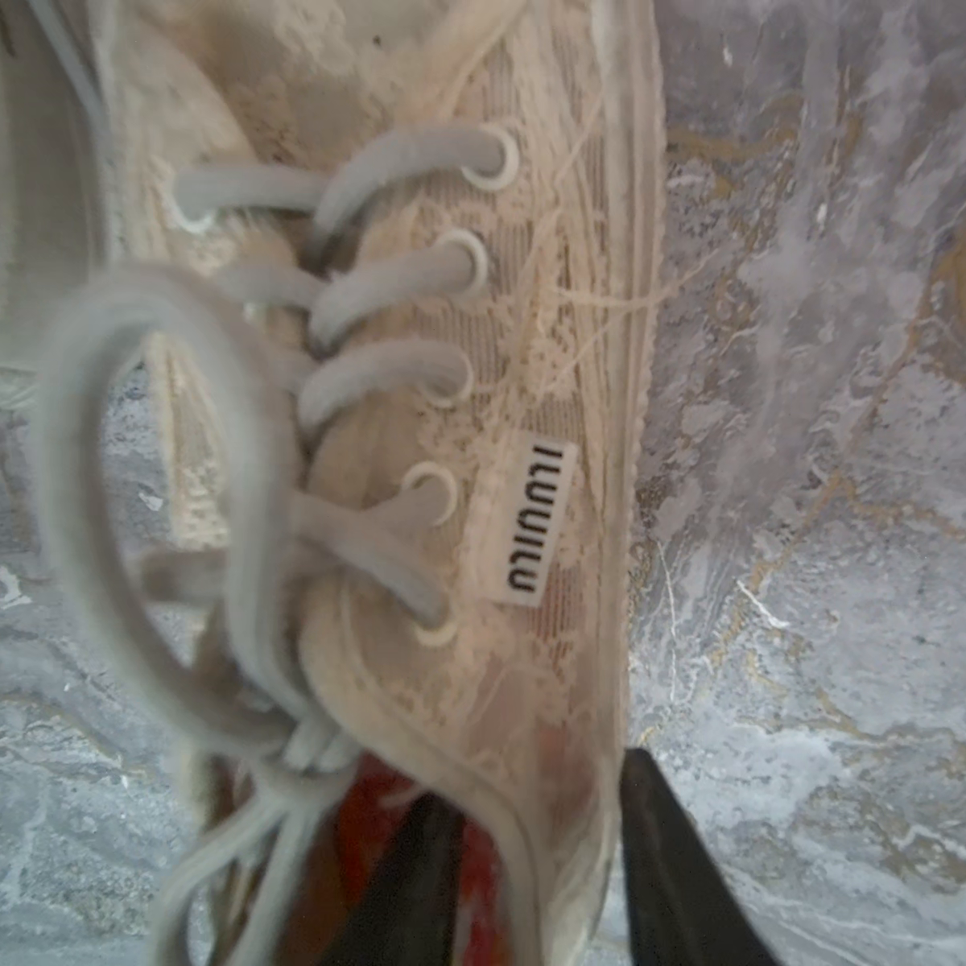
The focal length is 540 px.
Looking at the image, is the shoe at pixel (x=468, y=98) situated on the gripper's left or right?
left
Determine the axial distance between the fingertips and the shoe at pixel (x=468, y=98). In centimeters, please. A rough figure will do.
3
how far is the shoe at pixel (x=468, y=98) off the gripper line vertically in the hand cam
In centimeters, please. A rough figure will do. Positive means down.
-10
